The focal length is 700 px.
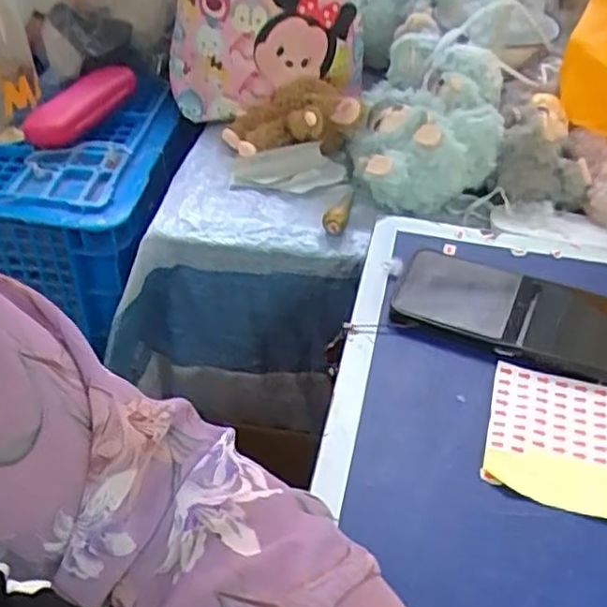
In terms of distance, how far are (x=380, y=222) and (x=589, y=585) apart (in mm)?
315

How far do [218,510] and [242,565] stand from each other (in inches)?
1.02

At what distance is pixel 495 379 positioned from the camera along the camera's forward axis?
0.46 meters

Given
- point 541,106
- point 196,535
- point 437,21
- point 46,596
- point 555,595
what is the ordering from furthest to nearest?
point 437,21 → point 541,106 → point 46,596 → point 555,595 → point 196,535

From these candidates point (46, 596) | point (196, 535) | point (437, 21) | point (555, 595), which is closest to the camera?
point (196, 535)

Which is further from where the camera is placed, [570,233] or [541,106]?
[541,106]

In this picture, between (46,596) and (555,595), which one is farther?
(46,596)

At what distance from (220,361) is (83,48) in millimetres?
355

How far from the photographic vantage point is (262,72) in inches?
26.73

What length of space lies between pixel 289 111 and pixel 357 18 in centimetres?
12.9

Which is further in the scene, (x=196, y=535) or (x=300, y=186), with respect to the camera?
(x=300, y=186)

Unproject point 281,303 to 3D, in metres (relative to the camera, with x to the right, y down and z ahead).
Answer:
(-0.020, 0.000, 0.625)

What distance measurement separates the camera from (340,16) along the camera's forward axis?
672mm

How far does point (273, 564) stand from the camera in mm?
293

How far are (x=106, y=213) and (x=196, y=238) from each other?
0.08 m

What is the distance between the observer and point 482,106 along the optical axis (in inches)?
24.56

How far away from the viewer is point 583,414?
0.44 metres

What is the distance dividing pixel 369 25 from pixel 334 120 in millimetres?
199

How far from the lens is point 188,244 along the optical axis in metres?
0.59

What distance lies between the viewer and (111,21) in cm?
74.4

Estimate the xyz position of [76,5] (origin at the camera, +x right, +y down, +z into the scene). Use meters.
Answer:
(-0.241, -0.316, 0.751)

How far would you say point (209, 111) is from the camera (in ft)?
2.33

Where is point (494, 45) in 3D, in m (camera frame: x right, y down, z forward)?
(0.184, -0.249, 0.679)
